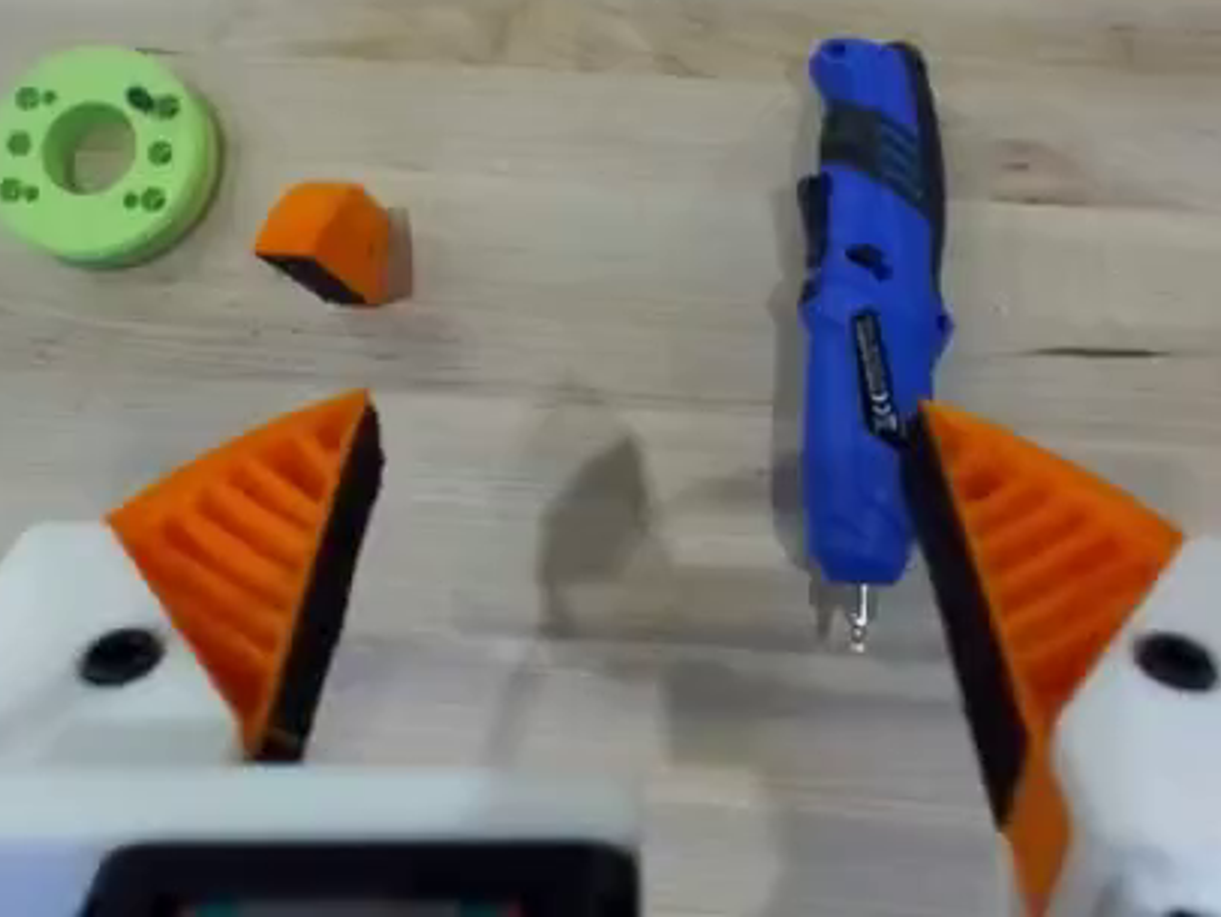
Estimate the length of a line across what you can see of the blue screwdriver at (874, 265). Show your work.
True size ~ 20.1 cm
Edge pixels: (872, 43), (878, 587)
Size in pixels = sqrt((878 - 872)**2 + (587 - 43)**2) = 544 px
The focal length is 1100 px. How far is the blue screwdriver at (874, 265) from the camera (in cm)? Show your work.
Distance = focal length * true size / size in pixels = 1100 * 20.1 / 544 = 40.6 cm
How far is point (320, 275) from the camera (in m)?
0.391
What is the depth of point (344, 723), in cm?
41.9
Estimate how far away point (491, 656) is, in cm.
42.0
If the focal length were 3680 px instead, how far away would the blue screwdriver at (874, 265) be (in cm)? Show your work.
Distance = focal length * true size / size in pixels = 3680 * 20.1 / 544 = 136.0 cm
